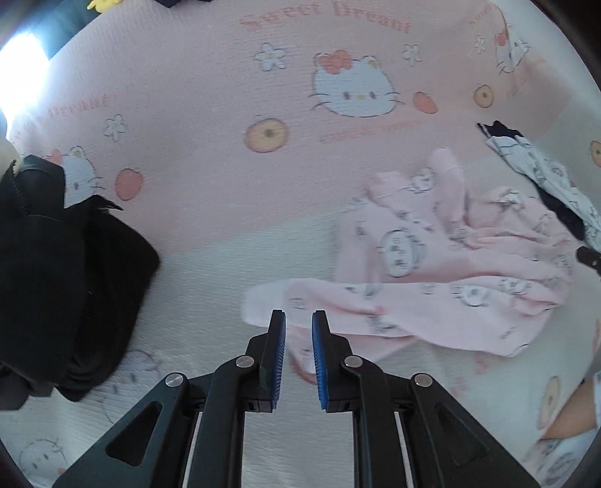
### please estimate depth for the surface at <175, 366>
20.0 centimetres

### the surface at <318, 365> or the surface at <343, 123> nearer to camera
the surface at <318, 365>

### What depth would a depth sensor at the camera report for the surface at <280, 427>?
16.1 centimetres

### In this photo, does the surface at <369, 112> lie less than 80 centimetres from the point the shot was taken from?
yes

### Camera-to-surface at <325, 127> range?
33.9 centimetres

